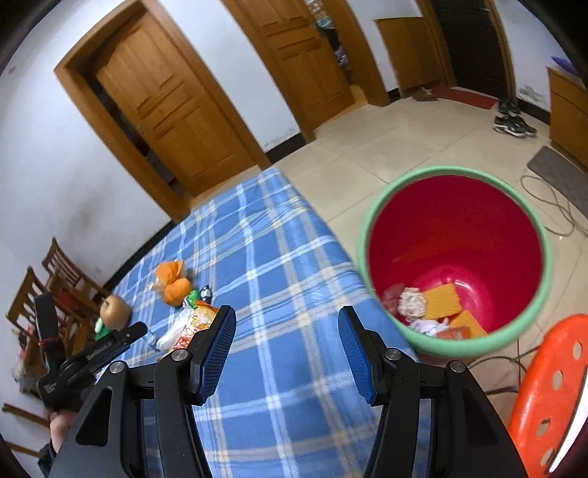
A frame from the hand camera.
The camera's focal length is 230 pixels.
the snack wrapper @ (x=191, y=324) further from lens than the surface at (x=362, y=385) yes
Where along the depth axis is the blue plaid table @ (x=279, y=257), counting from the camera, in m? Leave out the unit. 0.271
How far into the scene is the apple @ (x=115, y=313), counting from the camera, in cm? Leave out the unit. 32.2
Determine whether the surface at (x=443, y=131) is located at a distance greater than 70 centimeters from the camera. yes
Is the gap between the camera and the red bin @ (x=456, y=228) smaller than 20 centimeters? no
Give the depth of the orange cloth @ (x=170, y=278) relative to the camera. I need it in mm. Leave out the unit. 290
